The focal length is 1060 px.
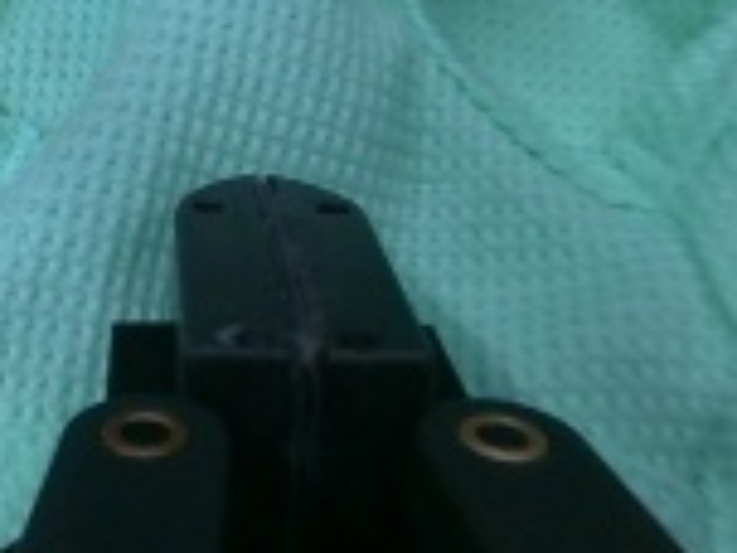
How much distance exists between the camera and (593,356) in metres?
0.101

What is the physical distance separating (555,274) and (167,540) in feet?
0.180

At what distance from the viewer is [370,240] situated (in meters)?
0.088

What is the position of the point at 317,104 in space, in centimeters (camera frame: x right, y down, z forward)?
(-0.5, -1.7, 10.7)

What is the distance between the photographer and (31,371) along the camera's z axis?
93mm

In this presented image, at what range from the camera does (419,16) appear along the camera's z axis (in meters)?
0.123

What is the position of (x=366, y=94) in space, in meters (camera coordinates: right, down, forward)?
(-0.001, -0.019, 0.111)

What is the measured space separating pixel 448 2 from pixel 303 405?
71 mm

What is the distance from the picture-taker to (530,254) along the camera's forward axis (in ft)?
0.347

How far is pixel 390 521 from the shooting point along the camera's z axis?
3.03 inches

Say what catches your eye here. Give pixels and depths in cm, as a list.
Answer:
- mint garment [482, 89]: 12.0 cm

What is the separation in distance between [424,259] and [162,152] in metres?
0.028

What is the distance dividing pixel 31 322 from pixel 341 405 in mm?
35

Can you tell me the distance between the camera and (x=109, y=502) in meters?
0.062

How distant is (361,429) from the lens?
2.96 inches
